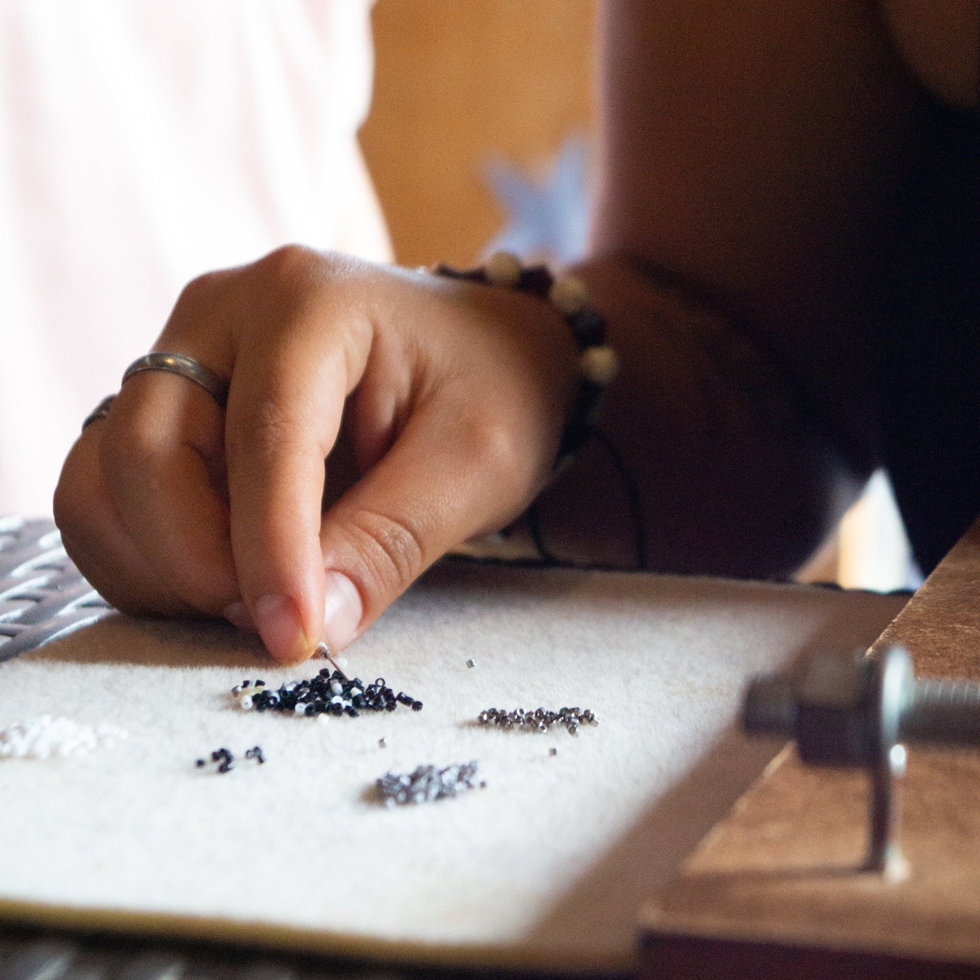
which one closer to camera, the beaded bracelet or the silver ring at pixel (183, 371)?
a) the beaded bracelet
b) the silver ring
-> b)
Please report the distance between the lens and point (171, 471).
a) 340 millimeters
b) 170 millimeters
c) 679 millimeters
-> a)
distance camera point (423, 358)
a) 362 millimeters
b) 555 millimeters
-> a)
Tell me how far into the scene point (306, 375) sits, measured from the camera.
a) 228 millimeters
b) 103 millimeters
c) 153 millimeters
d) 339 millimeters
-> d)
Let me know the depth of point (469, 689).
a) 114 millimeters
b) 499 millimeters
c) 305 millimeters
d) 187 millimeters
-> c)
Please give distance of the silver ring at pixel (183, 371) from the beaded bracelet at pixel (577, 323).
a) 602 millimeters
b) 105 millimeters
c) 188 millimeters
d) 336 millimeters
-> b)
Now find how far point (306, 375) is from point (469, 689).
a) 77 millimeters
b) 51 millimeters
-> a)
